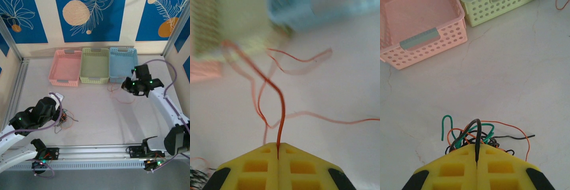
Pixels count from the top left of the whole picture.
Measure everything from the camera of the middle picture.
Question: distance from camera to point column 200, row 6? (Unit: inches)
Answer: about 13.6 in

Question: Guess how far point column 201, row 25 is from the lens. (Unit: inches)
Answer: about 13.6 in

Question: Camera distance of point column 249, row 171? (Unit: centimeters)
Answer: about 7.1 cm

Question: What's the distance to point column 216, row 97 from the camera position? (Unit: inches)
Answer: about 16.4 in

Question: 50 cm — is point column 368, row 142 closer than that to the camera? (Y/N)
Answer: Y

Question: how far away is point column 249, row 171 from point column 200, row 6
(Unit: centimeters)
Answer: about 40.8 cm

